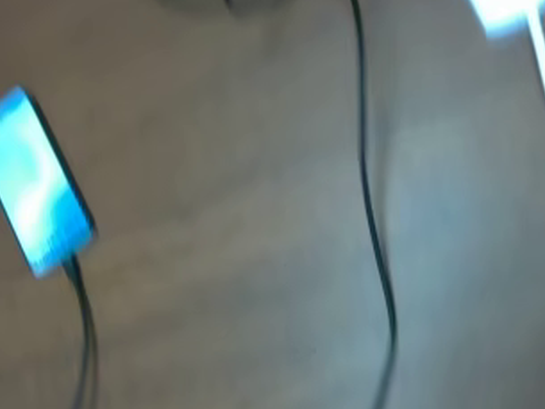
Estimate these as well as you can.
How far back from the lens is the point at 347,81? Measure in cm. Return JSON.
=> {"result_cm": 46.2}
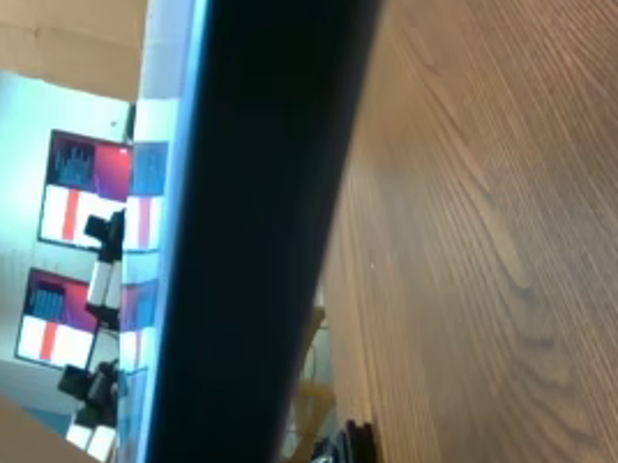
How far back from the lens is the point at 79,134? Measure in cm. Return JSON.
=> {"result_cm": 334.9}
